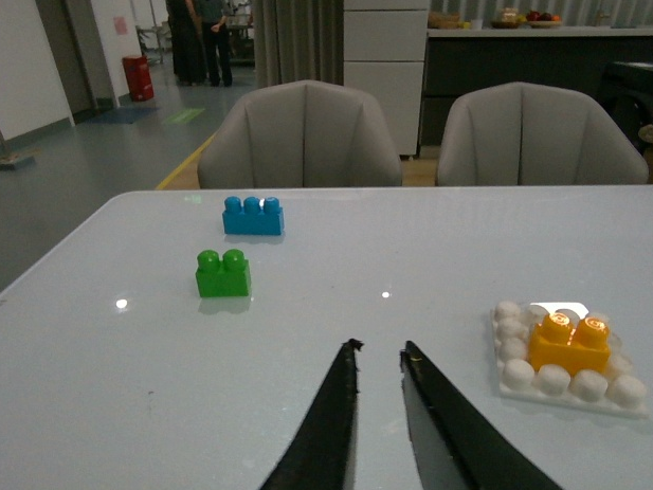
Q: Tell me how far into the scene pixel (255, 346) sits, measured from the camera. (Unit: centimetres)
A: 47.0 centimetres
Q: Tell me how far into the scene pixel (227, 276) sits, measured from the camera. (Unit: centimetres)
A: 53.5 centimetres
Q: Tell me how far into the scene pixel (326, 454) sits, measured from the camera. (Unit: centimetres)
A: 6.5 centimetres
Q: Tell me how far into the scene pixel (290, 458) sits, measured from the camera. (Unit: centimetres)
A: 6.5 centimetres
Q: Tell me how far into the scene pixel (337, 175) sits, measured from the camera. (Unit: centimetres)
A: 105.9 centimetres
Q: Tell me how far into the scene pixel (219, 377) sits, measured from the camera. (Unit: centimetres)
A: 43.1 centimetres
